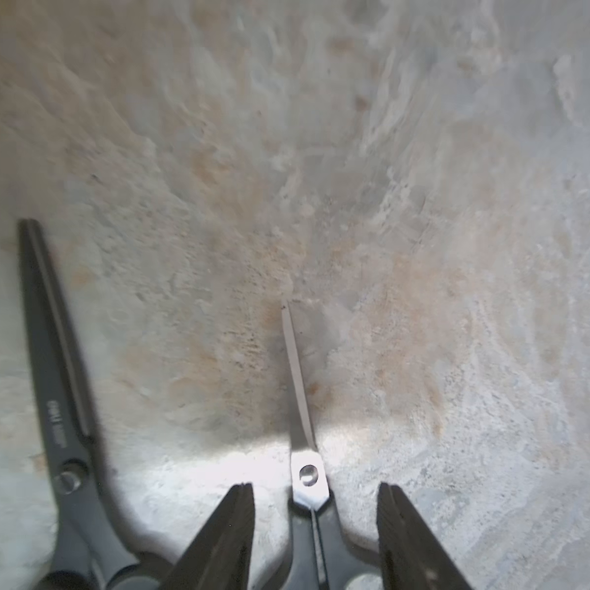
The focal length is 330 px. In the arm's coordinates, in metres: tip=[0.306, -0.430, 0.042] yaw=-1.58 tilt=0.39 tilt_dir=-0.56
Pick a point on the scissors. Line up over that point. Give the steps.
Scissors: at (326, 564)
Where the gripper would land: (309, 444)
Offset right in the image ≈ 0.006 m
Offset up in the image ≈ -0.046 m
Image right, in the arm's axes = (cos(yaw), sin(yaw)) = (cos(-1.58), sin(-1.58)) = (-0.009, -1.000)
Image up, in the arm's axes = (-sin(yaw), cos(yaw)) = (1.000, -0.009)
Move = offset right × image right + offset up × image up = 0.006 × (-0.009, -1.000) + (-0.046) × (1.000, -0.009) = (-0.046, -0.006) m
Goal = tip + move = (0.306, -0.430) + (-0.046, -0.006) = (0.260, -0.436) m
Length of the move = √((-0.046)² + (-0.006)²) = 0.046 m
Lined up before the move (within 0.02 m)? 0.046 ≥ 0.02, so no
